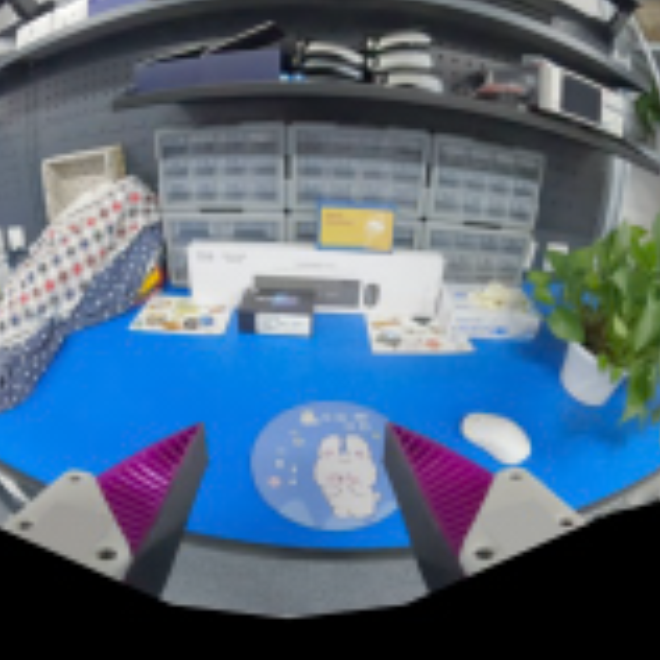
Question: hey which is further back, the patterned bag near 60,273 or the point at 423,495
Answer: the patterned bag near 60,273

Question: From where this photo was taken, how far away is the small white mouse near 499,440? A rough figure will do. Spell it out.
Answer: eighteen inches

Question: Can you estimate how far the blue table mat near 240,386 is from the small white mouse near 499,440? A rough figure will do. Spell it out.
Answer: sixteen inches

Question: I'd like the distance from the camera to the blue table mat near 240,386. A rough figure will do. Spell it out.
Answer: twenty-three inches

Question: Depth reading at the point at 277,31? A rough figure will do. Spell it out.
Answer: twenty inches

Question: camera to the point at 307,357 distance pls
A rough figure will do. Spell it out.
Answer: twenty-six inches

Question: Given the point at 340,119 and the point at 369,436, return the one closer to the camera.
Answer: the point at 369,436

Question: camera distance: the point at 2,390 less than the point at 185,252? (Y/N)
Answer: Y

